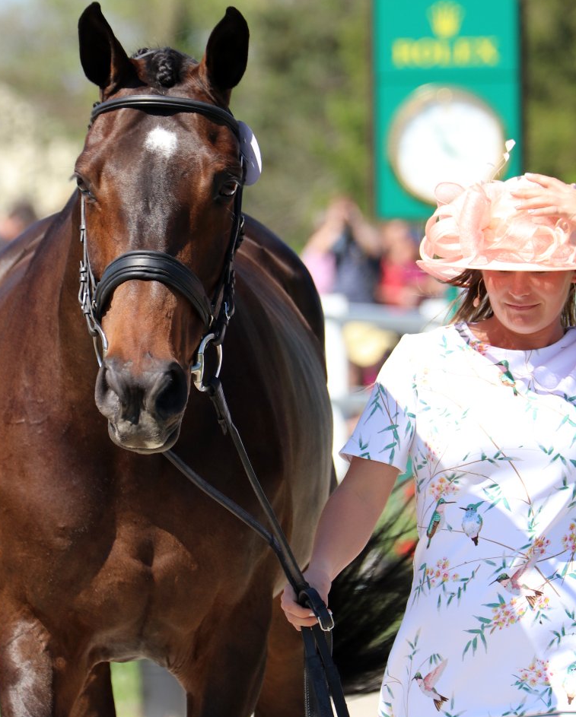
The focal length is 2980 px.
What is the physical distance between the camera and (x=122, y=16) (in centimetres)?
6578

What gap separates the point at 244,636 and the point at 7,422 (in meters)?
0.73

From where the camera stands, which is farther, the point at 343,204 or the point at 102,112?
the point at 343,204

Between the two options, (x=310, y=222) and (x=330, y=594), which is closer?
(x=330, y=594)

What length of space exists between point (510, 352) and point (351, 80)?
214 feet

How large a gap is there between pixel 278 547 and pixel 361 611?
2586mm

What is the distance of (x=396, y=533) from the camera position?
9350 millimetres

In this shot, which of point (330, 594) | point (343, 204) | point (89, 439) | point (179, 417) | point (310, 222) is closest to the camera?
point (179, 417)

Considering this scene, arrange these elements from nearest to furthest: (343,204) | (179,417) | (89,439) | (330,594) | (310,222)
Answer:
1. (179,417)
2. (89,439)
3. (330,594)
4. (343,204)
5. (310,222)

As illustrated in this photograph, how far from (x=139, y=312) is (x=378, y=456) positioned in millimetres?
927

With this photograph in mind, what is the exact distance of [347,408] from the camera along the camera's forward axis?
757 inches

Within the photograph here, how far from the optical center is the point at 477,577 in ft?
19.4

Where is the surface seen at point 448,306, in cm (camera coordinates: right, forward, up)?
(37, 679, 12)

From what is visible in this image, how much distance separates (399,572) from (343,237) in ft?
46.8

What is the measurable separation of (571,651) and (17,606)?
1331 mm

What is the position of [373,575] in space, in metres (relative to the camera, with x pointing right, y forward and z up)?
(0.26, 9.01, -0.66)

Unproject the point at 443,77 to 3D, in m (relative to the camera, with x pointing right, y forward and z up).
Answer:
(1.01, 19.50, 1.84)

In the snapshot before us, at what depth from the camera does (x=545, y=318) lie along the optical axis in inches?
240

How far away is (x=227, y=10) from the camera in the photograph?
609cm

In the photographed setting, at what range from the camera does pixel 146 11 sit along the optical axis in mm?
63059

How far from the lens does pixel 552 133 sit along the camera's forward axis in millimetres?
61861

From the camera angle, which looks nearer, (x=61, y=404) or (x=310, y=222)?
(x=61, y=404)

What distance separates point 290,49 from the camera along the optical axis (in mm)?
73917
